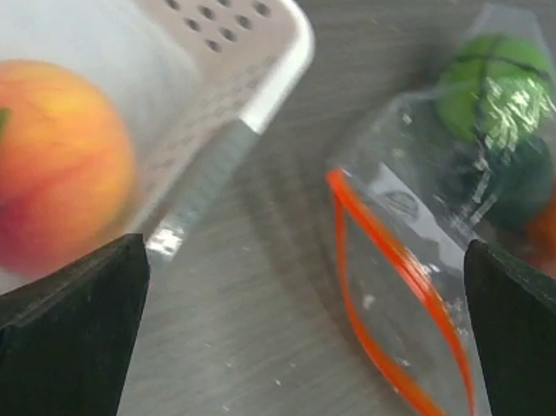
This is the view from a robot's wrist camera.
From where this photo was taken, how far away is point <369, 283> (centimetres)?
=> 36.9
Depth of point <386, 231> from the viewer (centimetres)?
=> 28.9
Please tell me the depth of point <334, 137> as seen from the camera. (in centimetres)
=> 36.7
Say the depth of point <352, 295>. (in centimetres)
=> 36.0
Point <551, 333> vs point <384, 297>, which is nearer the lens?
=> point <551, 333>
How far apart, point to point, are point <334, 137> and point <352, 295> (centimetres)?
=> 10.4
Kindly provide the distance between point <384, 297> and point <536, 256>. (in centimetres)
=> 14.7
If you measured straight from point <386, 231> to point <551, 333> with a ruler, what would you get (centimetres)?
=> 19.6
